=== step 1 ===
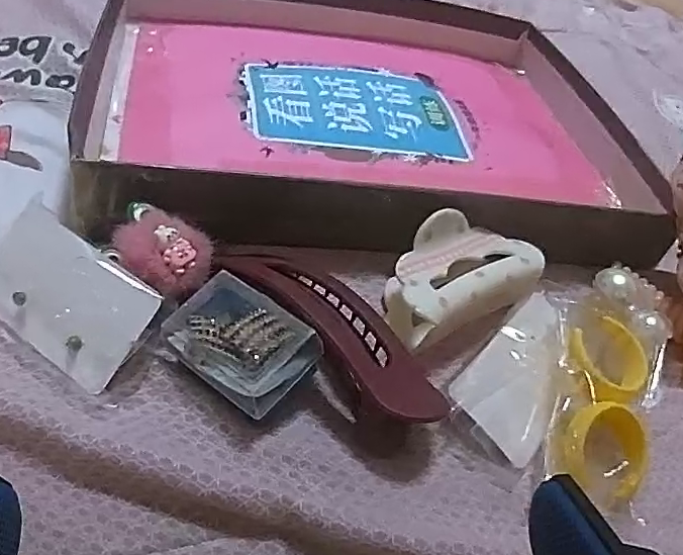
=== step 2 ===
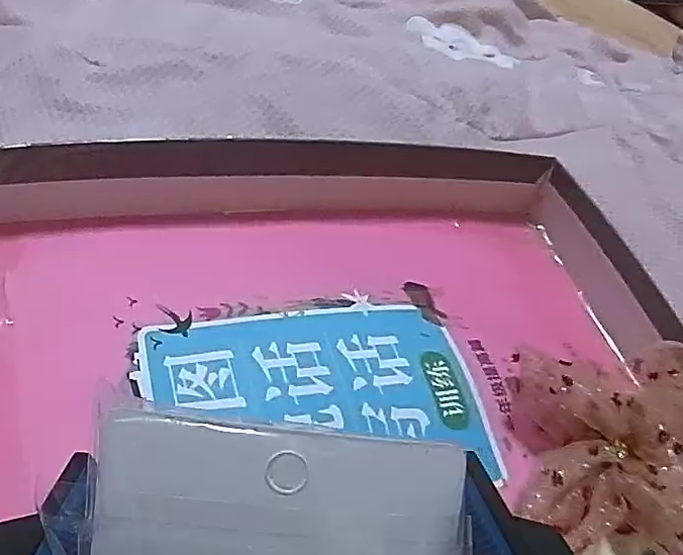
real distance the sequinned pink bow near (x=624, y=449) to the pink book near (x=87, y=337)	8.0 in
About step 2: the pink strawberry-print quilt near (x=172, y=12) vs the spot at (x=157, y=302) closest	The spot at (x=157, y=302)
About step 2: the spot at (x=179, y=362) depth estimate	8.3 in
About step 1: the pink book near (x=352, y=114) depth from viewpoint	13.4 in
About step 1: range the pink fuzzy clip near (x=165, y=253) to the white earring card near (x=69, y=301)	1.5 in
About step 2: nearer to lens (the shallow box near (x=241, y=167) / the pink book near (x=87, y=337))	The pink book
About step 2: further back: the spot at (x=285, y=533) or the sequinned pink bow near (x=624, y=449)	The sequinned pink bow near (x=624, y=449)
